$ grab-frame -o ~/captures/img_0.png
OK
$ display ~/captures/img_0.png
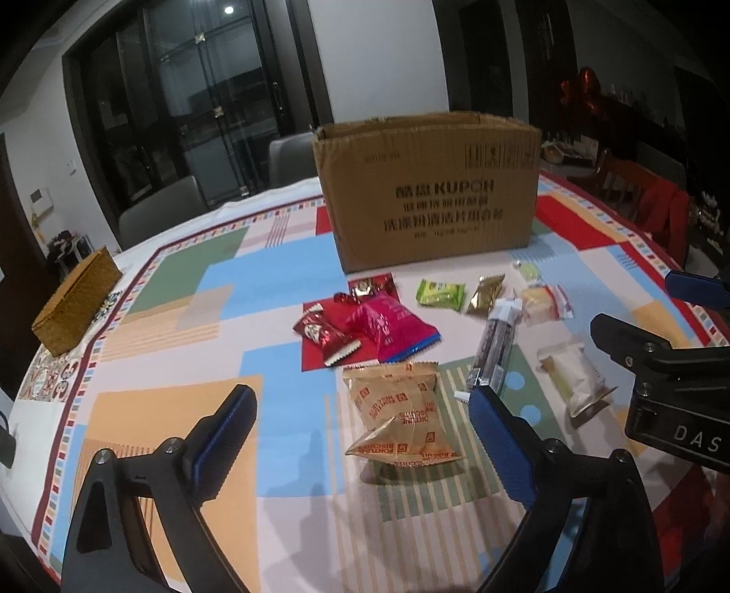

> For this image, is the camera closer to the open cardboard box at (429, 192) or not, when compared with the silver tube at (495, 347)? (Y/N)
N.
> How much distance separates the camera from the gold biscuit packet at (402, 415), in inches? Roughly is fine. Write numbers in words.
Six inches.
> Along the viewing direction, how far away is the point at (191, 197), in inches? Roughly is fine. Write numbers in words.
Twenty-eight inches.
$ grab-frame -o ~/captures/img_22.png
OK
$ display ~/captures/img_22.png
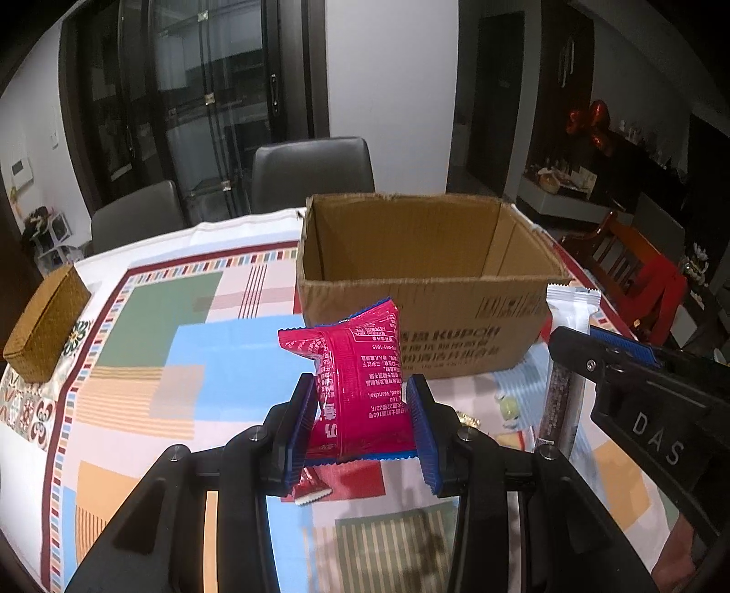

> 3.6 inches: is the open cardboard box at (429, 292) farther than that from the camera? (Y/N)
Y.
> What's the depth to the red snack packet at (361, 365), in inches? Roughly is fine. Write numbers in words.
Four inches.
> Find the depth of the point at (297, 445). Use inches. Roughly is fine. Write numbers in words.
Three inches.
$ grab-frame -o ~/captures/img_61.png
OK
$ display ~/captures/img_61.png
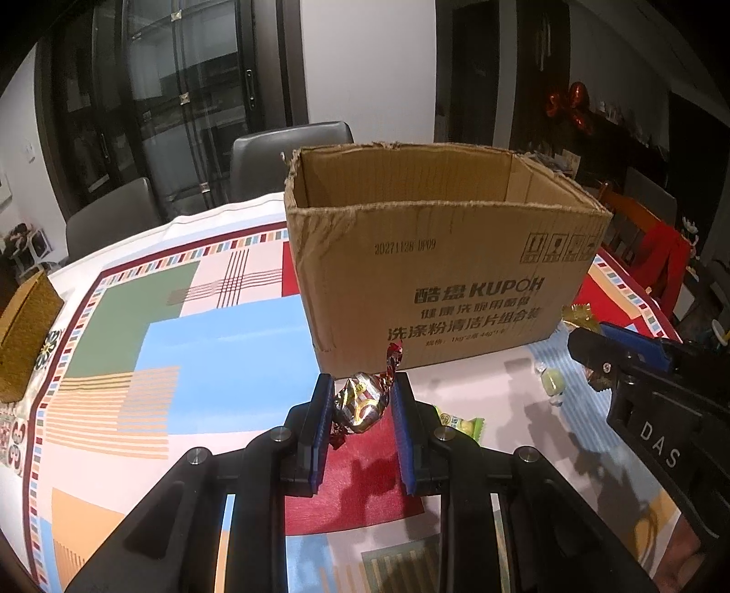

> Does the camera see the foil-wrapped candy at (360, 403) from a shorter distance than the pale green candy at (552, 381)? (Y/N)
Y.
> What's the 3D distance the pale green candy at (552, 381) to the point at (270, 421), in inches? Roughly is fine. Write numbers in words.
Ten inches.
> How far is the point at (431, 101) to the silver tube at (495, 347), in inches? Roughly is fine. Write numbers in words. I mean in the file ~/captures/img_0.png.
Fifty-six inches.
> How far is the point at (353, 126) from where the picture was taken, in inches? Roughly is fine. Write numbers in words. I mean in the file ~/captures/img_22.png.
Forty-two inches.
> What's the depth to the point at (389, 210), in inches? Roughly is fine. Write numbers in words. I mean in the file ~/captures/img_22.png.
Twelve inches.
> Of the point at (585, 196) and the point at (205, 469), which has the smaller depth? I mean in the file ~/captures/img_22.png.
The point at (205, 469).
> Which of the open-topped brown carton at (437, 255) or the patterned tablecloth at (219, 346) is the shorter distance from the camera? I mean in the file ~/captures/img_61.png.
The open-topped brown carton.
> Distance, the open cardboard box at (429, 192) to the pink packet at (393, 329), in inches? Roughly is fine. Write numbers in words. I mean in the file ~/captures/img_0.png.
Five inches.
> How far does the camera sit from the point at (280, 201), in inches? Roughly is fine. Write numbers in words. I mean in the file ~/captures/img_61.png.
Twenty inches.
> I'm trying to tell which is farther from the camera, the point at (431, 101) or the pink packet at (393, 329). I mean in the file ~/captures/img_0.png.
The point at (431, 101).
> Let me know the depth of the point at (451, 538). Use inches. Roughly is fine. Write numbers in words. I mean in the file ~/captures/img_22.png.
Seven inches.
